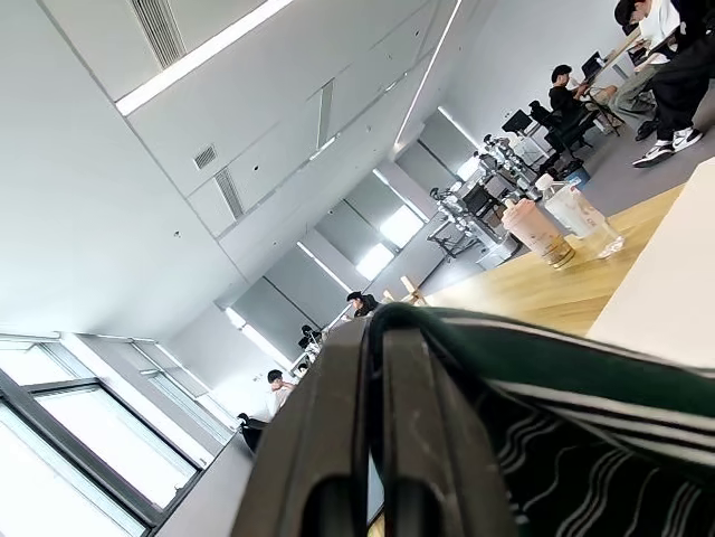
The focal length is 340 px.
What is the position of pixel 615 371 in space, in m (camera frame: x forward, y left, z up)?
(0.072, -0.053, -0.017)

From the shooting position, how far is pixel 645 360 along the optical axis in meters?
0.077

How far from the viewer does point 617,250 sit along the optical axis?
639 millimetres

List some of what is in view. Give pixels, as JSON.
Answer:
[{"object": "fabric", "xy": [558, 424]}]

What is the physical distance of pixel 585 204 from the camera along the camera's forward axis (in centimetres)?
64.0

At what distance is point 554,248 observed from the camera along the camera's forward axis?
2.534ft

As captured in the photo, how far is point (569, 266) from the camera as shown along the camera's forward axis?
0.766 m

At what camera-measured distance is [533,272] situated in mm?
902

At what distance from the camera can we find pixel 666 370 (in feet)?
0.246

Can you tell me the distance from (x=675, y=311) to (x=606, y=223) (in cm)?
25.5

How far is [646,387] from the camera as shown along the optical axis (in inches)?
2.77

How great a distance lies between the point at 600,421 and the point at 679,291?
1.756ft

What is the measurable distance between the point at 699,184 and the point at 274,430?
2.705 feet

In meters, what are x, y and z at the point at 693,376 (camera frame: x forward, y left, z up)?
(0.076, -0.074, -0.019)
